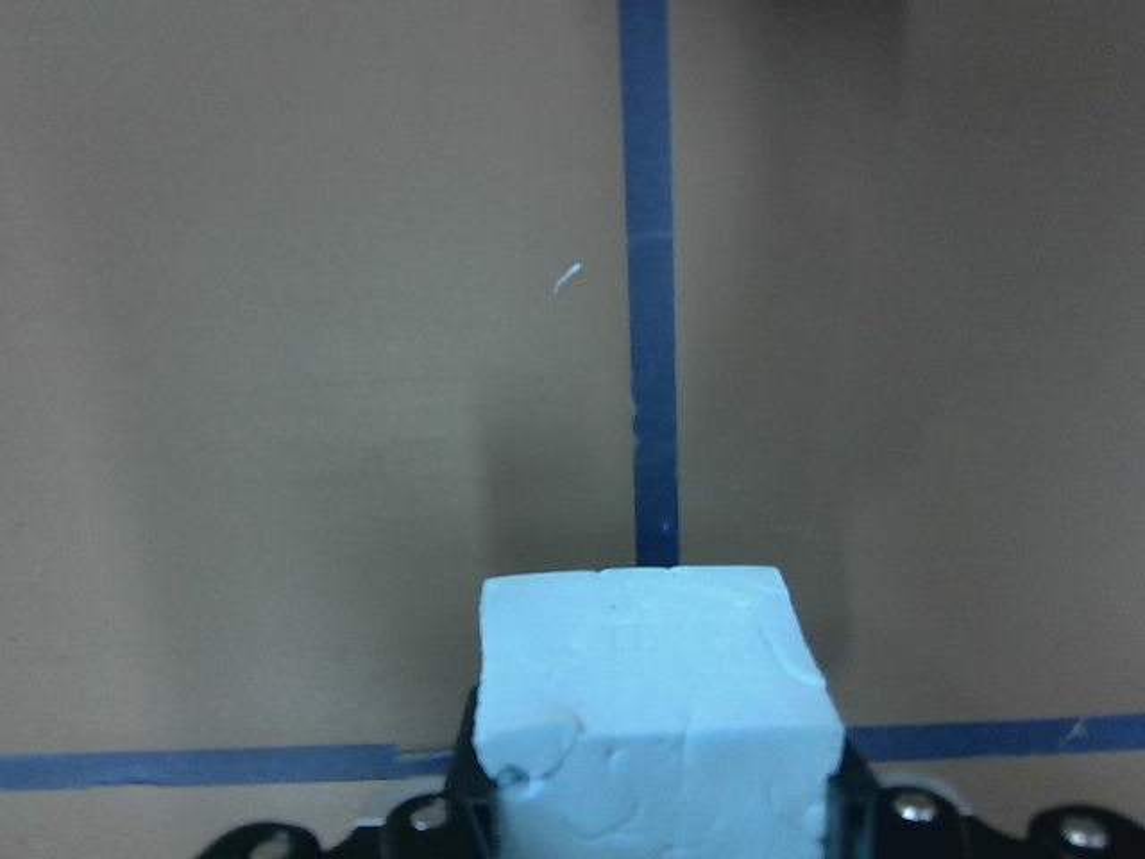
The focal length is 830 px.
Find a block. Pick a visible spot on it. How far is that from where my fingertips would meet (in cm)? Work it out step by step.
Where the fingertips would meet: pixel (641, 730), depth ≈ 16.0 cm
Block: pixel (657, 720), depth ≈ 13.6 cm
Ahead = object depth - fingertip depth = 13.6 - 16.0 = -2.4 cm
Right of the fingertips ≈ 0.1 cm
Down from the fingertips ≈ -1.0 cm
Distance = √(ahead² + right² + down²) = √((-2.4)² + 0.1² + (-1.0)²) = 2.6 cm
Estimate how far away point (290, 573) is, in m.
0.192
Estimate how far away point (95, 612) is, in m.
0.194
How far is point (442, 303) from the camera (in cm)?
17.9
